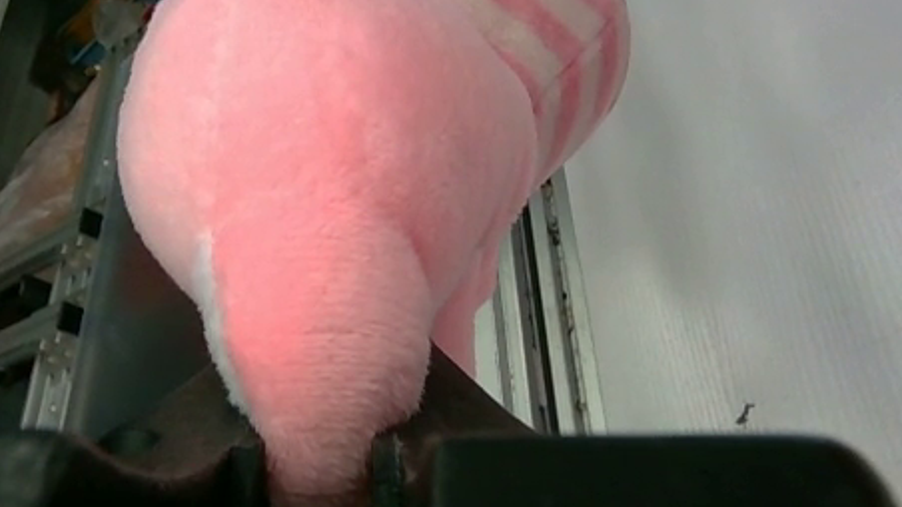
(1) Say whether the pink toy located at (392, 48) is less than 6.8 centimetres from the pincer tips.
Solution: yes
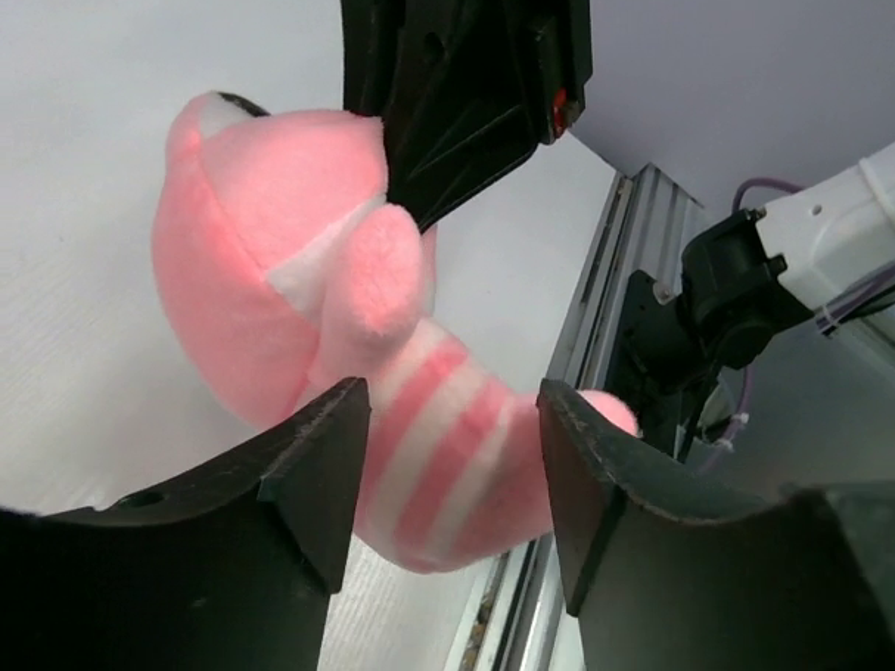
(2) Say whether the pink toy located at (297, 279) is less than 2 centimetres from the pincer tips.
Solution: no
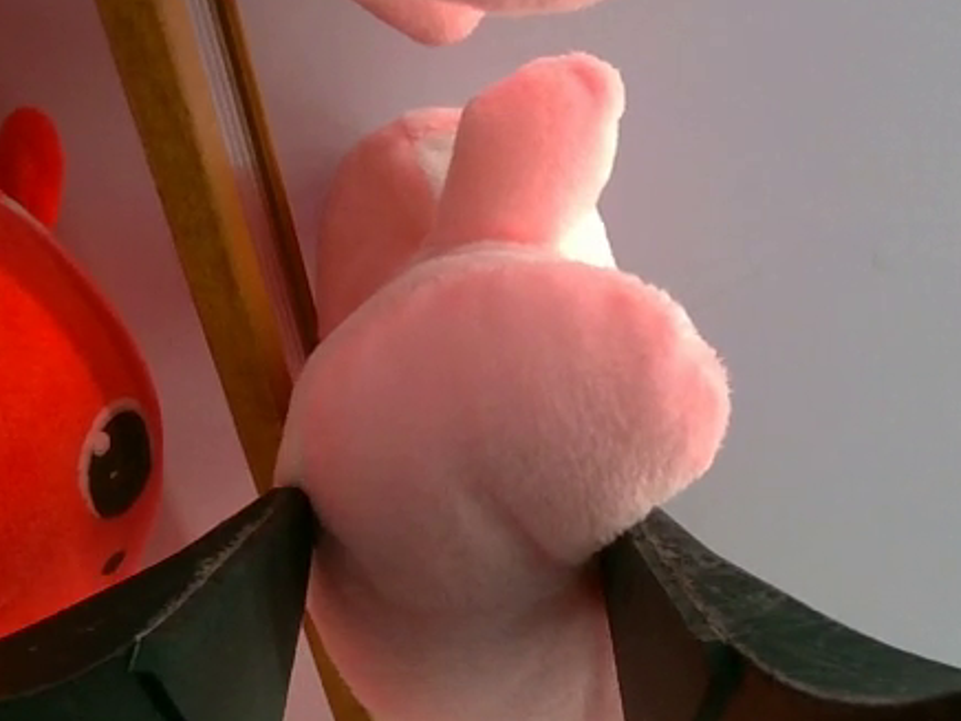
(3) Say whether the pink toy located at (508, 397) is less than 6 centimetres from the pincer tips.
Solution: yes
